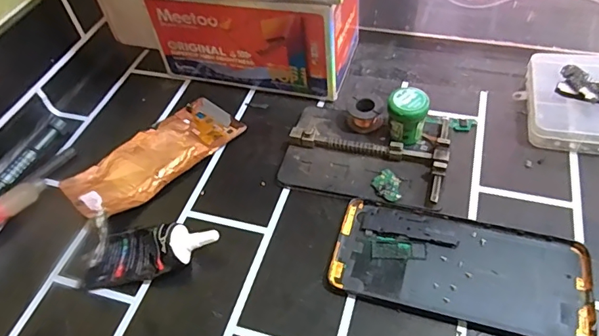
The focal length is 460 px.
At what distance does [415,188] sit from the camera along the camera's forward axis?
348 mm

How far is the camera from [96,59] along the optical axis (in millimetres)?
494

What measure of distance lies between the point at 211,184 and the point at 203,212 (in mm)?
26

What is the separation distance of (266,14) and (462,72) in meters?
0.196

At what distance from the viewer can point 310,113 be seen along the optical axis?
1.345 ft

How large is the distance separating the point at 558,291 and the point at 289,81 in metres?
0.269

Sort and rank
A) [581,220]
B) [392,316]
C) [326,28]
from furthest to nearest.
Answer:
[326,28] → [581,220] → [392,316]

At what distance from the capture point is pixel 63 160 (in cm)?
40.2

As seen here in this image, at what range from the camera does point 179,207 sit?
366 millimetres

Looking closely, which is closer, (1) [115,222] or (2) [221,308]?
(2) [221,308]

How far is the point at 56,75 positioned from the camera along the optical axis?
0.447m

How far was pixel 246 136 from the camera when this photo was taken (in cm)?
40.8

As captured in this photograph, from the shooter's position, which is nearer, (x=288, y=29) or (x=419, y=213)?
(x=419, y=213)

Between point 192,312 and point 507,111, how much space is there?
0.305m

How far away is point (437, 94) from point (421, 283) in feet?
0.626

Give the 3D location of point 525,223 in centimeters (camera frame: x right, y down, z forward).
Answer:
(16.0, 3.9, 32.7)

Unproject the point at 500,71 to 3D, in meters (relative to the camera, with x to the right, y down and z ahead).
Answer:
(0.189, -0.091, 0.433)

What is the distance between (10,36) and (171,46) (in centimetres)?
13.4

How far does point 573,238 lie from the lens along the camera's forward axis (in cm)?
31.7

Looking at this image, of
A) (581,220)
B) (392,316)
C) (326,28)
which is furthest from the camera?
(326,28)

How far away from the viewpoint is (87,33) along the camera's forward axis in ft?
1.546

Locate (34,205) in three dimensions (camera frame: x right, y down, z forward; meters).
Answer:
(-0.216, 0.031, 0.376)

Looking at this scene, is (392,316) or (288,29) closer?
(392,316)
